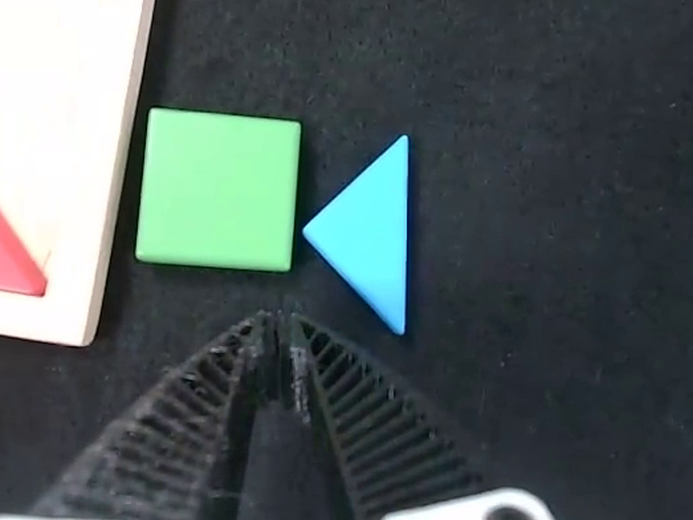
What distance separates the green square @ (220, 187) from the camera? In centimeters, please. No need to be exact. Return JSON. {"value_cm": 14}
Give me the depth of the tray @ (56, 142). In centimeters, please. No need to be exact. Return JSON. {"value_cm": 15}
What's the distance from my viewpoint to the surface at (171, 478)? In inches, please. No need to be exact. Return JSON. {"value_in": 3}
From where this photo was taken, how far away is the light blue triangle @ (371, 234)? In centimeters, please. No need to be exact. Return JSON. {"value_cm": 15}
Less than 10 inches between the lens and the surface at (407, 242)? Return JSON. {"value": true}
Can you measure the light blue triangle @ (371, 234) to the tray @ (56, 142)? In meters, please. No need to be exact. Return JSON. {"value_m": 0.08}
